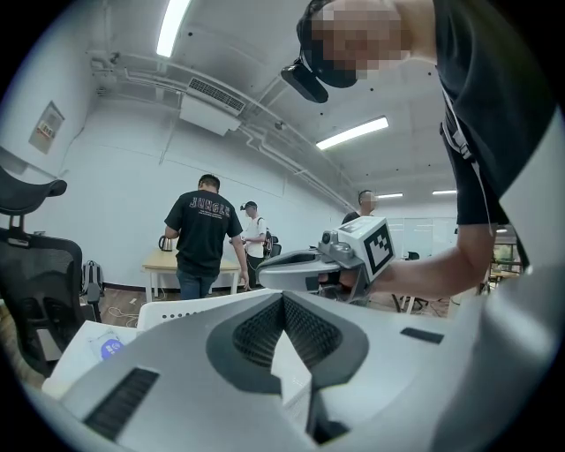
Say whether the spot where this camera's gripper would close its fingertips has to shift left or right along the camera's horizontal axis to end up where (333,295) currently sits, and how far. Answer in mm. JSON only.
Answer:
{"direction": "right", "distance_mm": 66}

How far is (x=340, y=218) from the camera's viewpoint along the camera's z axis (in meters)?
5.65

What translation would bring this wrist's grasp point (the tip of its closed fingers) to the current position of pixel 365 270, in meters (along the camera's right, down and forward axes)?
(0.103, 0.005, 0.045)

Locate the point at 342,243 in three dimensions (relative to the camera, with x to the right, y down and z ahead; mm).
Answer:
(91, 26, 192)

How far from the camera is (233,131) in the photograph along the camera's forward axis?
2385 millimetres

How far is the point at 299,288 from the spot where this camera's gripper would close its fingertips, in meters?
0.06

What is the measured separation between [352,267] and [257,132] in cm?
274.2

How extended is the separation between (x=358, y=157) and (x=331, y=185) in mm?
1270

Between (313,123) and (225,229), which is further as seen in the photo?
(313,123)

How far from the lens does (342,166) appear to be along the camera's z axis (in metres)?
4.10

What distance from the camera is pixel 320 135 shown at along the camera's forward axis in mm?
2899

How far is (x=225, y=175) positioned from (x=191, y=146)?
0.87 m

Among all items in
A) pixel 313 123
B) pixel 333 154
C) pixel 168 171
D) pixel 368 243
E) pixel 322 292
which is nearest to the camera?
pixel 368 243

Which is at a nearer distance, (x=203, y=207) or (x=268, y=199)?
(x=203, y=207)

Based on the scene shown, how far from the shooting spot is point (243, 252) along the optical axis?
1.08 m

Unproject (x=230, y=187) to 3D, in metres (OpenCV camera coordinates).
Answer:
(-1.035, -0.781, 2.527)

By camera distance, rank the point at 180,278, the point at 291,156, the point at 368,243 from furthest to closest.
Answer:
the point at 291,156 → the point at 180,278 → the point at 368,243

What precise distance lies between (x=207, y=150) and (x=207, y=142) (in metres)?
0.17

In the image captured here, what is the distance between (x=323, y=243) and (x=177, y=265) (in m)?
1.07

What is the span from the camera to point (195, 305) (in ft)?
0.78

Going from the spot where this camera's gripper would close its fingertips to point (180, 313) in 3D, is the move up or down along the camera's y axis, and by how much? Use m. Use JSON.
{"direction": "down", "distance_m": 0.133}

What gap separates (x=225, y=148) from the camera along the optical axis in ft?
7.88

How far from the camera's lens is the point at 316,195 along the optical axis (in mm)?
4386

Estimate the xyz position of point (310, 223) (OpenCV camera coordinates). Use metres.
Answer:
(0.879, -0.080, 4.148)

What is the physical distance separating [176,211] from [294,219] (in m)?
3.11

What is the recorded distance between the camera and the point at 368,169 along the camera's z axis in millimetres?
3932
